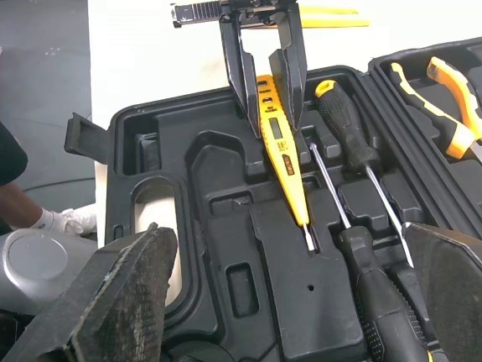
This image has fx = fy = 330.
[request] If a printed copy of the photo were rotated by 180 degrees once, where would the handle be, left or right?
[reply] left
[request] After a horizontal flip of this frame, like a selfie preview, where would the handle appear: right or left?
[reply] left
